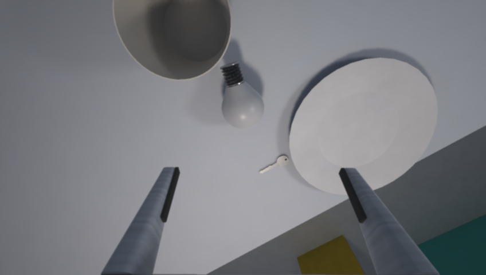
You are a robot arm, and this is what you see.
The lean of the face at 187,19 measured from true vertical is 90°.
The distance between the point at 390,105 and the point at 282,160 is 7.2 inches.
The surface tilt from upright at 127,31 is 2°.
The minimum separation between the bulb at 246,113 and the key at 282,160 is 3.3 inches.
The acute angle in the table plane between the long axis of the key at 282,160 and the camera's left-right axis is 30°.
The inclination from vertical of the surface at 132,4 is 3°.
